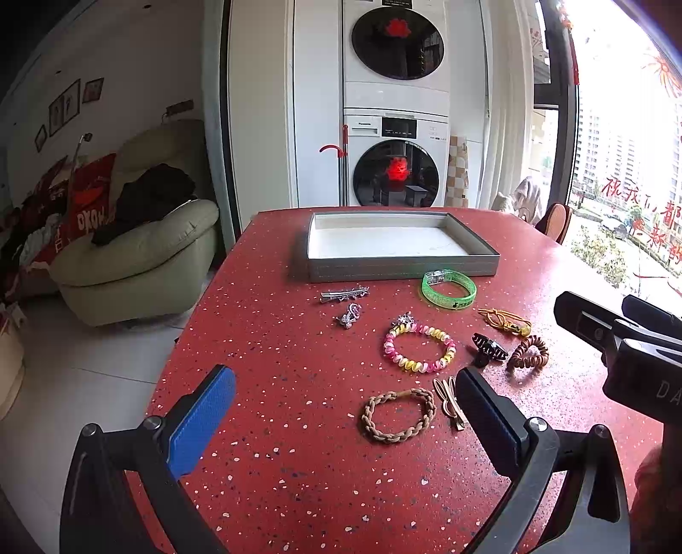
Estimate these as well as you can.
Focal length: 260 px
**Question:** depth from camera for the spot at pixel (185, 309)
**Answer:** 99.7cm

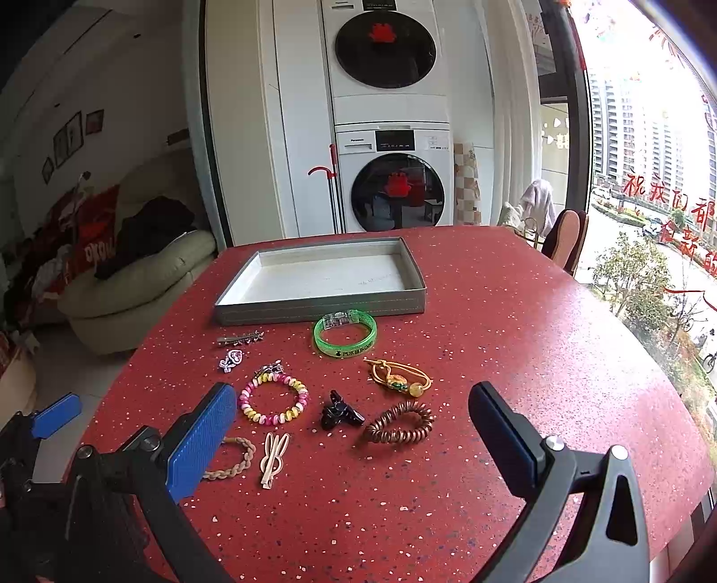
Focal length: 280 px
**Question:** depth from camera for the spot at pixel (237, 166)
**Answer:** 100.4cm

